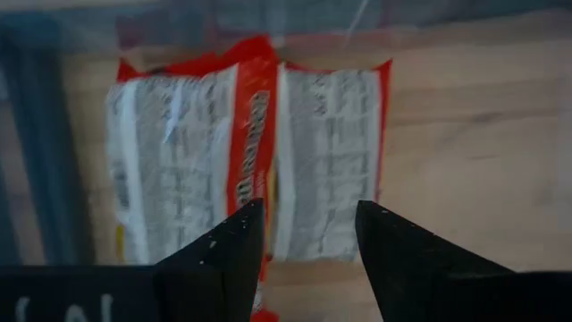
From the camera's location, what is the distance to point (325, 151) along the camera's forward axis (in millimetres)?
159

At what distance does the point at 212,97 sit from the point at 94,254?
0.523ft

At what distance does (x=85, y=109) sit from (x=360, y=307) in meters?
0.243

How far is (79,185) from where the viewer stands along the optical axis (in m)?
0.202

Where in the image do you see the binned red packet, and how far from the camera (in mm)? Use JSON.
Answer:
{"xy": [250, 156], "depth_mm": 150}

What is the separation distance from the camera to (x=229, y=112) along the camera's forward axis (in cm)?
14.4

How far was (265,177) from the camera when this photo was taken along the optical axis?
155 mm

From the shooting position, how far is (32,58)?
18.2cm

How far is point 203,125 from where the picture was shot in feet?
0.480

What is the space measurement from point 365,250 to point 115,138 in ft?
0.446

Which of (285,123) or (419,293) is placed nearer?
(419,293)

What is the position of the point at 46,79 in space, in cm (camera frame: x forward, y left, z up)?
(18.7, 15.9, 5.5)

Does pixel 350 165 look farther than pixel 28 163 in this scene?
No

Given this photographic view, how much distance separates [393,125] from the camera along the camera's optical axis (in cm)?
19.8

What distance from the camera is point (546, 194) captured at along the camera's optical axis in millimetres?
208

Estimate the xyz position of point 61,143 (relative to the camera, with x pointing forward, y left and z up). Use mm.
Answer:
(196, 155, 14)

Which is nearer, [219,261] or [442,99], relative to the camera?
[219,261]
